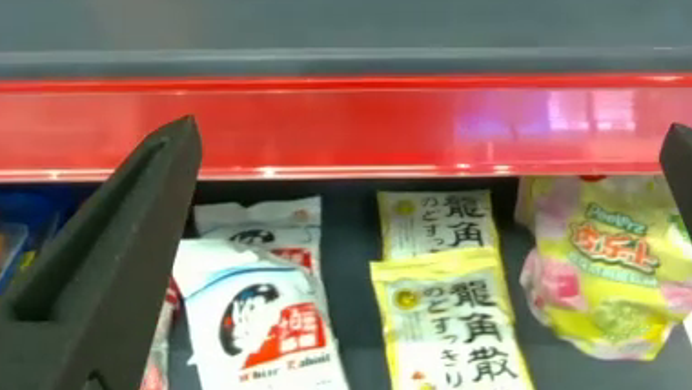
pixel (x=583, y=188) observed depth:
489 millimetres
pixel (x=651, y=290) depth beyond pixel (x=288, y=143):
246 millimetres
extra camera distance pixel (x=598, y=303) compared to pixel (x=681, y=22):
272 millimetres
pixel (x=454, y=2) depth value:
248 millimetres
pixel (x=454, y=2) / pixel (x=288, y=143) distance:
93 millimetres
pixel (x=133, y=112) camera distance:
230 millimetres
pixel (x=133, y=112) ↔ pixel (x=651, y=290) distance:
425 millimetres
